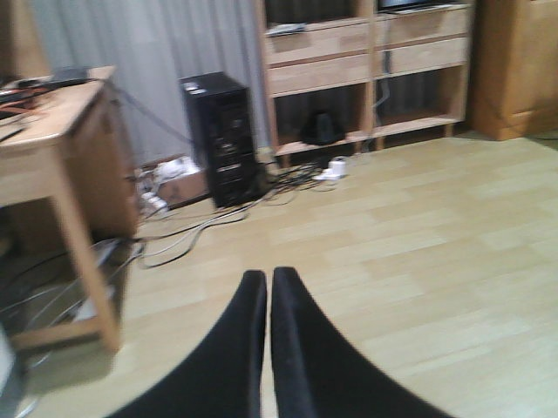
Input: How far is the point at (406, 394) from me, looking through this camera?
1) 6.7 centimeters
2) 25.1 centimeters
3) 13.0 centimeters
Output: 1
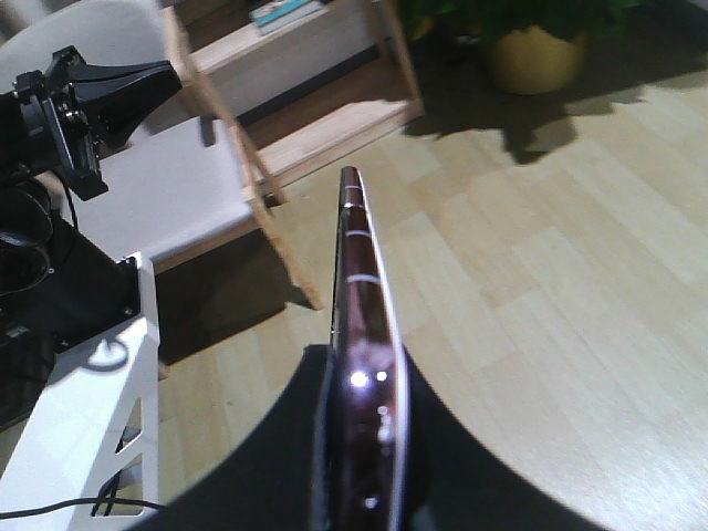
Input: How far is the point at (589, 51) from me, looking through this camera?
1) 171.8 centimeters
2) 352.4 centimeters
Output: 1
